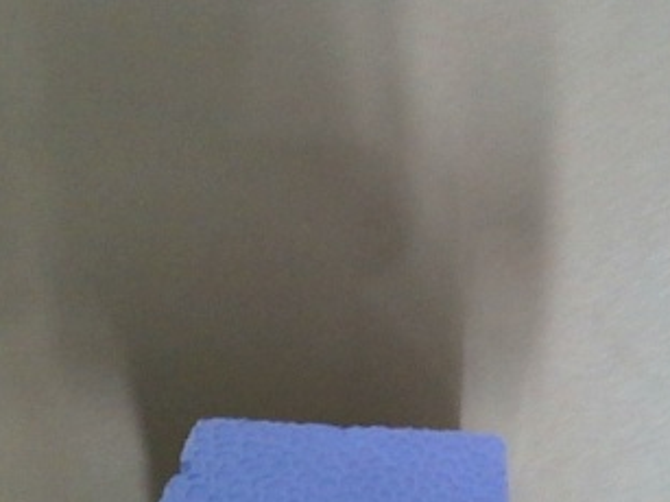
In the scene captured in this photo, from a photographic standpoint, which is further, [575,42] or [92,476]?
[92,476]

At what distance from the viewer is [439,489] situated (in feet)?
0.438

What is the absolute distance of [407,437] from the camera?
0.146 m

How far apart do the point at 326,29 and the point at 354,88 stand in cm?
1.2

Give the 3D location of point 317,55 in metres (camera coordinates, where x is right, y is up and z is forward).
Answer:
(-0.003, 0.038, 0.171)

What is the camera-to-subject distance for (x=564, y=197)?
0.552 ft

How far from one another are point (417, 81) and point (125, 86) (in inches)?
2.38

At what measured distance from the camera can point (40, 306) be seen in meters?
0.196

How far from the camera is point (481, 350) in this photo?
7.03 inches

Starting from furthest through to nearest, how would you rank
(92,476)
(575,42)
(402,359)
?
(92,476), (402,359), (575,42)

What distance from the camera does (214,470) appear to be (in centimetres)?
13.8

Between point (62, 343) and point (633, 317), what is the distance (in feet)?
0.417

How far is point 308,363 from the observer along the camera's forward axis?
186mm

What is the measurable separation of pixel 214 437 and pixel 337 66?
0.076 m

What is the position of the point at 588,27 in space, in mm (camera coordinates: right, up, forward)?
(48, 42, 160)

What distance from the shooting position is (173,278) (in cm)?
18.8

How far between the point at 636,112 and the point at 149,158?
0.326 feet

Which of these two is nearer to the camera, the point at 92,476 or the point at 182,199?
the point at 182,199

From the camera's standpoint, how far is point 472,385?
18.1cm

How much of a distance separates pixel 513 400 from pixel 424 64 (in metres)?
0.073

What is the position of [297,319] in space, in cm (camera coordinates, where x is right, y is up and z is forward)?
(-0.8, -1.5, 18.5)

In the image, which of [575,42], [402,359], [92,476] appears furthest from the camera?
[92,476]
